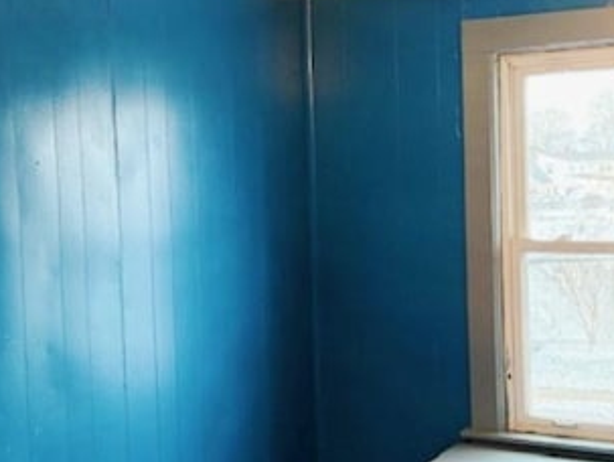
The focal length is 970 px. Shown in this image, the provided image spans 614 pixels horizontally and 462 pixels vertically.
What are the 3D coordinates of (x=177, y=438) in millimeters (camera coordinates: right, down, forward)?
(-442, 711, 3363)

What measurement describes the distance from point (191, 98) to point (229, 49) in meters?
0.30

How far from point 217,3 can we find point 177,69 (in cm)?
35

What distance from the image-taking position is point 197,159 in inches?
135

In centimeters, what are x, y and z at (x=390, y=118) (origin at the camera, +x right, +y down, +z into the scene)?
(33, -45, 386)

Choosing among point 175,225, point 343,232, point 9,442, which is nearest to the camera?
point 9,442

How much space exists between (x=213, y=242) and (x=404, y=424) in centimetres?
113

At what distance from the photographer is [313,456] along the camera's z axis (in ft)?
13.6

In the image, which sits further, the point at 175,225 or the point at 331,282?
the point at 331,282

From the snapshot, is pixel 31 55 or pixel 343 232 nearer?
pixel 31 55

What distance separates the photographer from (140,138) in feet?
10.4

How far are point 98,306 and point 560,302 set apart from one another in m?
1.74

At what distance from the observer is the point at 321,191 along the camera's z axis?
4.06m

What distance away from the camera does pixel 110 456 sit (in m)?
3.08

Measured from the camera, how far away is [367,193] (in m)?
3.94

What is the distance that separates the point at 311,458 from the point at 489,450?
2.64 ft

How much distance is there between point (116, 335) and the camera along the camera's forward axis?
3080 millimetres

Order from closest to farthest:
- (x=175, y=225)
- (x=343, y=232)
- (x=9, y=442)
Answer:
(x=9, y=442)
(x=175, y=225)
(x=343, y=232)

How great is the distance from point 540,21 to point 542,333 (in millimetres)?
1184

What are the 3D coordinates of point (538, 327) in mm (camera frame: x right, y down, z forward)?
(893, 371, 3719)

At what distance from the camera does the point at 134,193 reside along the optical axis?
315cm

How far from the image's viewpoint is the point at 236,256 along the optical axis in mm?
3642

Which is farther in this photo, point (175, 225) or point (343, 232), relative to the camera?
point (343, 232)
